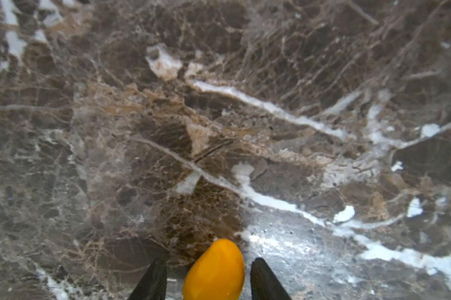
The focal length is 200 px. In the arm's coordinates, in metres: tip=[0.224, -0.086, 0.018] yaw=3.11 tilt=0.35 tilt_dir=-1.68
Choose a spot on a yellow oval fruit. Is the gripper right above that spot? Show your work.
Yellow oval fruit: at (214, 280)
Where the gripper would land: (205, 272)
Error right in the image ≈ 0.004 m
Error up in the image ≈ 0.001 m
Image right, in the arm's axes = (cos(yaw), sin(yaw)) = (cos(3.11), sin(3.11)) = (-1.000, 0.032)
Image up, in the arm's axes = (-sin(yaw), cos(yaw)) = (-0.032, -1.000)
Move = error right × image right + error up × image up = 0.004 × (-1.000, 0.032) + 0.001 × (-0.032, -1.000) = (-0.004, -0.001) m
Target = tip + move = (0.224, -0.086) + (-0.004, -0.001) = (0.220, -0.087) m
Distance to move = √((-0.004)² + (-0.001)²) = 0.004 m
Lined up (within 0.02 m)? 0.004 < 0.02, so yes
